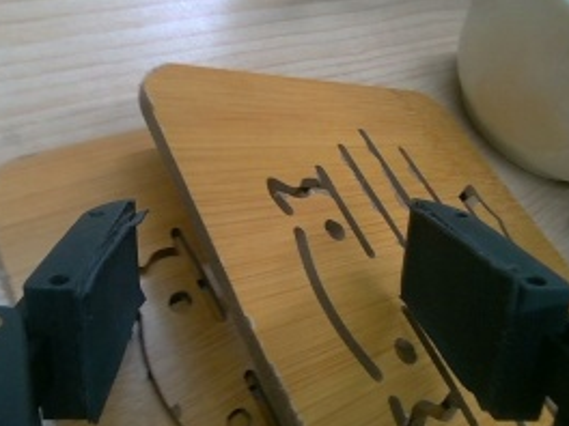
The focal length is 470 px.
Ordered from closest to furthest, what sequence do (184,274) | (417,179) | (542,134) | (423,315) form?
(423,315), (184,274), (417,179), (542,134)

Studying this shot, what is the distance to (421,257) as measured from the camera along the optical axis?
9.7 centimetres

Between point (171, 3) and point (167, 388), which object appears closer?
point (167, 388)

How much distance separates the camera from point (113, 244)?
0.076 metres

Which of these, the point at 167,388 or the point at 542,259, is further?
the point at 542,259

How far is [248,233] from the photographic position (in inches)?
3.70

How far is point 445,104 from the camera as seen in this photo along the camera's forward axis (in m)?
0.217

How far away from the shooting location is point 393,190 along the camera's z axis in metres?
0.145

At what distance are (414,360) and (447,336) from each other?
12mm

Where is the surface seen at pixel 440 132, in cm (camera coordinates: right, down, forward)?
(5.8, -3.1, 18.6)

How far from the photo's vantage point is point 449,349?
0.089 m

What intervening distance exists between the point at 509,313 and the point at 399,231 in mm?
57

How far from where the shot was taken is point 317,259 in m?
0.101

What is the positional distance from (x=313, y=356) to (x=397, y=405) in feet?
0.059

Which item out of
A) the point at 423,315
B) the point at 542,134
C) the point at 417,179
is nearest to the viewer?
the point at 423,315

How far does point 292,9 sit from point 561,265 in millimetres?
148

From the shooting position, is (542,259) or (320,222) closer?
(320,222)

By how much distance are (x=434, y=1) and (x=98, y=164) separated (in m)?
0.214

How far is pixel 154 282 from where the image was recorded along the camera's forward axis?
0.116 meters

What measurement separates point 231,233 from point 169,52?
105mm

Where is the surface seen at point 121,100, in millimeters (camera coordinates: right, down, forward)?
(-55, -38, 151)

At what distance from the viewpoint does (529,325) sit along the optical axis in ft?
0.242

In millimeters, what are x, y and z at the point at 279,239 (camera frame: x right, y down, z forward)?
(-1, 6, 97)
